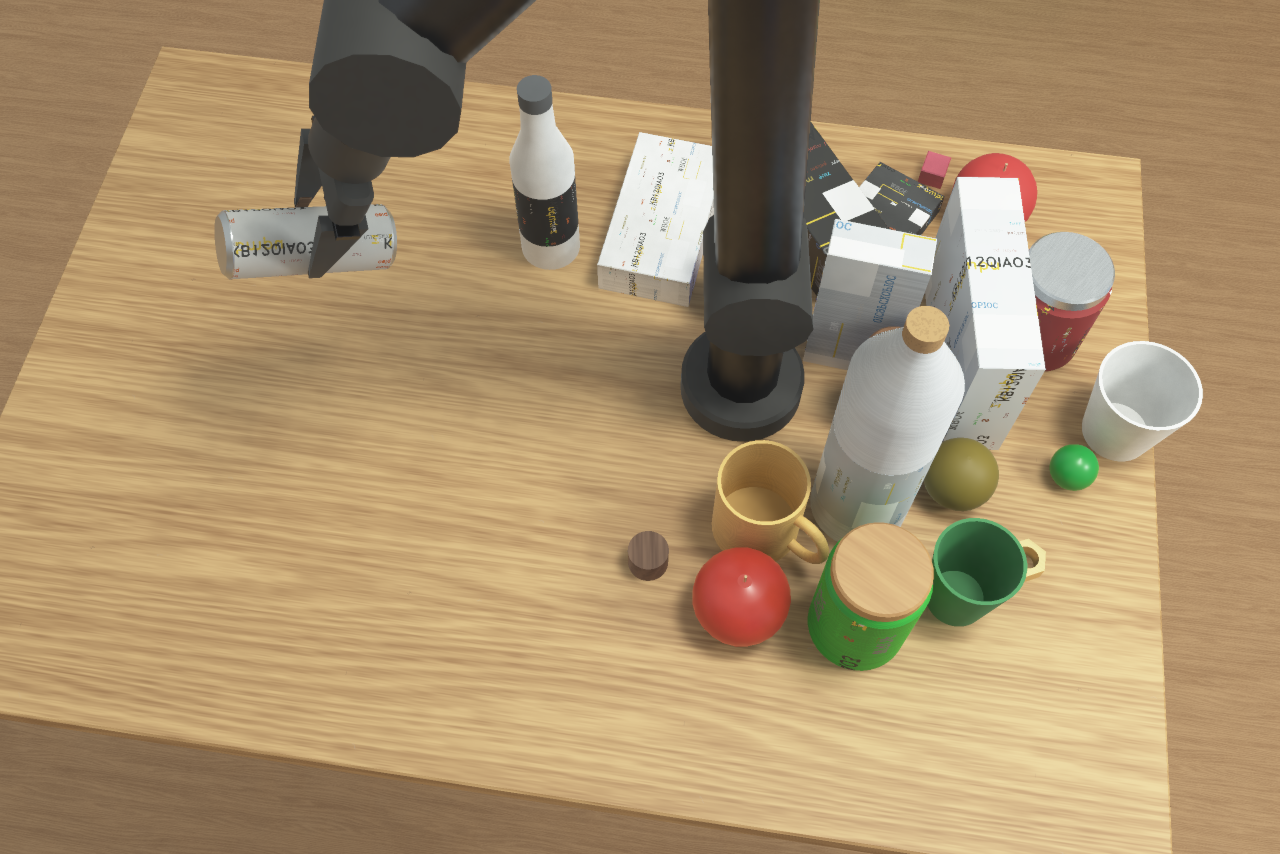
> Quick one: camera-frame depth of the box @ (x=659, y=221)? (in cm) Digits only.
123.6
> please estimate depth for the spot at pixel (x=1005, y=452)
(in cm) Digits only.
116.7
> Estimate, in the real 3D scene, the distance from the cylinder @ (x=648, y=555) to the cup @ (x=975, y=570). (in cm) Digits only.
29.0
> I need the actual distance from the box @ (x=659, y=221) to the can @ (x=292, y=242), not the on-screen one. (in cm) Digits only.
40.5
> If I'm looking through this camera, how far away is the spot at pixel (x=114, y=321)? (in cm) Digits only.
123.3
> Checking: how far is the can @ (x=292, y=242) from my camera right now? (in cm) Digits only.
95.8
